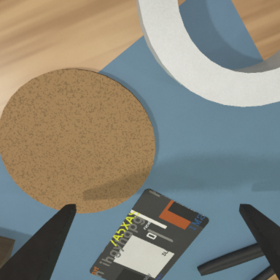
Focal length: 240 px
Input: I'm aiming for the coaster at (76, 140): left or right from here?
Output: left
Input: how much to nudge the hand left or right for the card
Give it in centimetres.
Output: left: 0.4 cm
Input: how far do the fingers have to go forward to get to the coaster
Give it in centimetres.
Output: 1.0 cm
Input: How far ahead, along the approach direction, is the card from the gripper fingers in centimetres?
Output: 1.7 cm
